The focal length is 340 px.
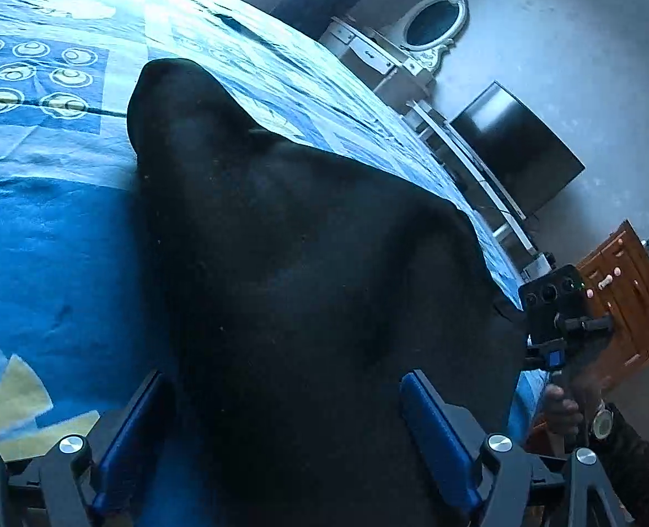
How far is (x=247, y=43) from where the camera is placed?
53.0cm

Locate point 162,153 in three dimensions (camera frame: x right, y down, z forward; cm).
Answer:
(-5.7, -4.0, 10.5)

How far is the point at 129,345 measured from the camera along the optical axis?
0.095m

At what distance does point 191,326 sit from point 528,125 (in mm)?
2215

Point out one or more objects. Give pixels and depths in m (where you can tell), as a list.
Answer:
- oval mirror (434, 23)
- black pants (284, 218): 0.129 m
- wooden cabinet (632, 296)
- dark screen (515, 147): 1.714 m

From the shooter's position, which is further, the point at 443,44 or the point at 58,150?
the point at 443,44

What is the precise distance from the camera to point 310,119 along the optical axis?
0.425m

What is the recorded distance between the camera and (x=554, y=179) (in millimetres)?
1530

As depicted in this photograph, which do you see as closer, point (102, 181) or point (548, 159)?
point (102, 181)

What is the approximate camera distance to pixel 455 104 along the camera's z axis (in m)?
2.228

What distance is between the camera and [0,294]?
6.8 centimetres

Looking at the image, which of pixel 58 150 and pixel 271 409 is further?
pixel 58 150

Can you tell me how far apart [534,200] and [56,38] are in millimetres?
2052

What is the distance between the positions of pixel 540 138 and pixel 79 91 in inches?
84.50

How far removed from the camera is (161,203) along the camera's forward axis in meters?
0.099

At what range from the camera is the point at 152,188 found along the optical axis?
102mm

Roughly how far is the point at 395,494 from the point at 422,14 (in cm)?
345.1

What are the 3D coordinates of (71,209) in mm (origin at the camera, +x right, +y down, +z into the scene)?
(-102, -24, 106)
